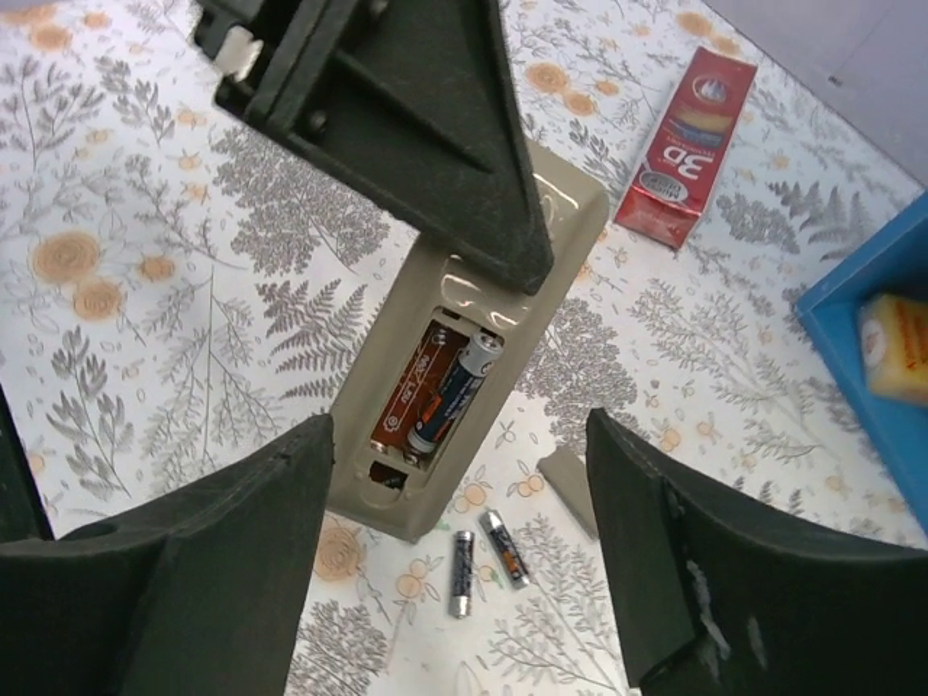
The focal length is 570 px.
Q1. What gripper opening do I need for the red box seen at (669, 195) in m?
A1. About 0.055 meters.

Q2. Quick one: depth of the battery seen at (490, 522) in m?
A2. About 0.311 meters.

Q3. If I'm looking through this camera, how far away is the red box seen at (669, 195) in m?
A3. About 0.406 meters.

